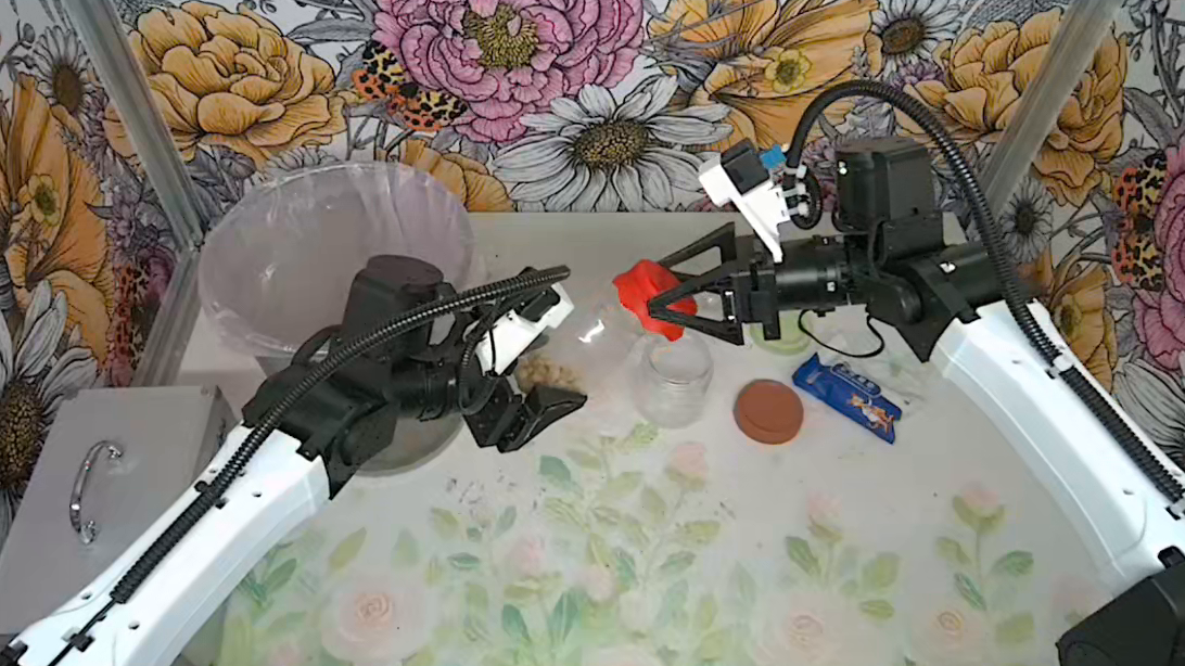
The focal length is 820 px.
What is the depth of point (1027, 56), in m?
1.067
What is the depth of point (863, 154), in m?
0.603
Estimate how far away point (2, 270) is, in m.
0.849
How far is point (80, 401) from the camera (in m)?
0.849
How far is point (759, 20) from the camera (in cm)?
102.7
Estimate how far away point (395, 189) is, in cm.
89.6
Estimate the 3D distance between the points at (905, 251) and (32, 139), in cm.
88.7
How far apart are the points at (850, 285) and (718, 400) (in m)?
0.409
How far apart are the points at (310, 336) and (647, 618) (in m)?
0.494
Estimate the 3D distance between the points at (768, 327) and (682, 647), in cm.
40.1
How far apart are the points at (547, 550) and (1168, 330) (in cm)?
72.0
